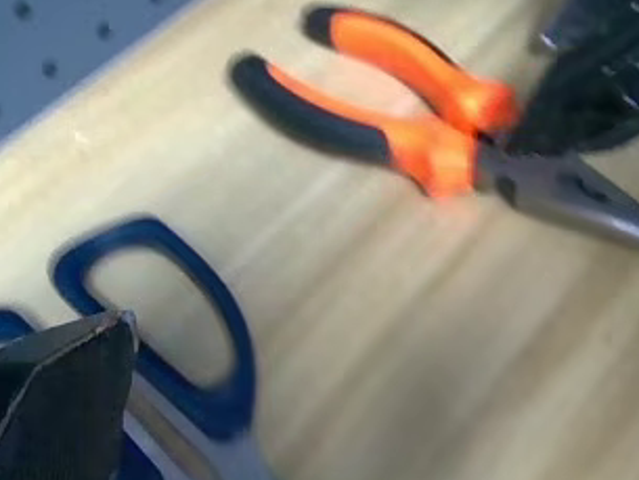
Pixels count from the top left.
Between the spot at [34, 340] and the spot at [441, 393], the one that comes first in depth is the spot at [34, 340].
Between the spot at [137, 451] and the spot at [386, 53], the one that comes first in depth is the spot at [137, 451].
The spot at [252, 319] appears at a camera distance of 23cm.
